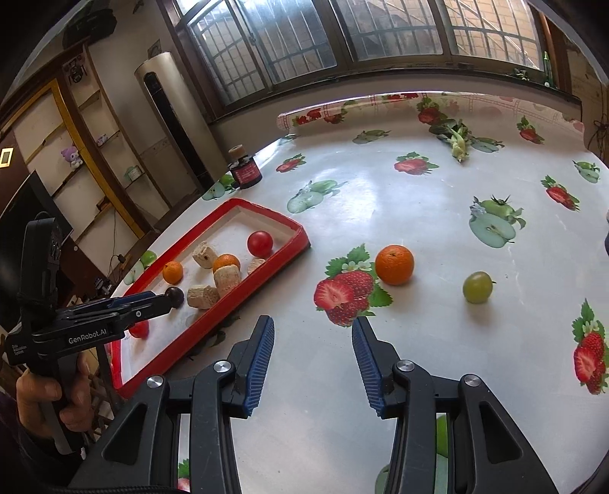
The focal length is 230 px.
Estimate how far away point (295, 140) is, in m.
0.618
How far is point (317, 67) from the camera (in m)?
1.215
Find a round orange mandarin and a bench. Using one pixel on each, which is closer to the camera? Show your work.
Round orange mandarin: at (394, 264), depth ≈ 18.8 cm
Bench: at (381, 213), depth ≈ 27.8 cm
Compare the depths: 18.8 < 27.8
Closer: round orange mandarin
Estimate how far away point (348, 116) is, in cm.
51.8
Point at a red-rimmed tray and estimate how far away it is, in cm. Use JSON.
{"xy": [223, 307], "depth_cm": 22.0}
